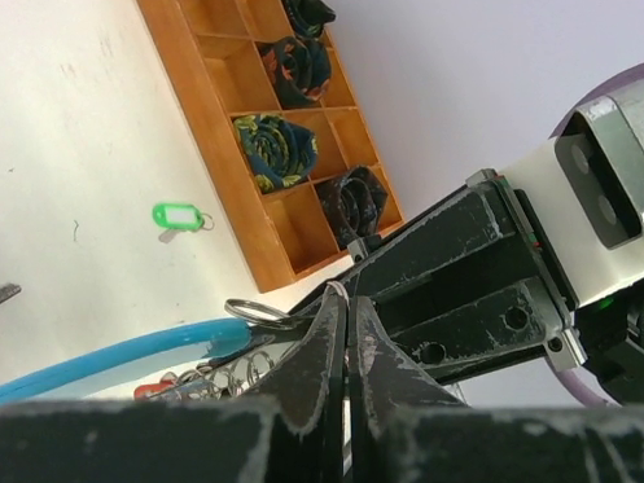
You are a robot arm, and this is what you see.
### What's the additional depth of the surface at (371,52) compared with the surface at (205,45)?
15.2 cm

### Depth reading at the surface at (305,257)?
56.1 cm

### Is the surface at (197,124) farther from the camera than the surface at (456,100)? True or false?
False

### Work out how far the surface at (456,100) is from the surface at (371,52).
13.4 cm

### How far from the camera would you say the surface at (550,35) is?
55.5 cm

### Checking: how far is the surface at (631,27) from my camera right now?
51.1 cm

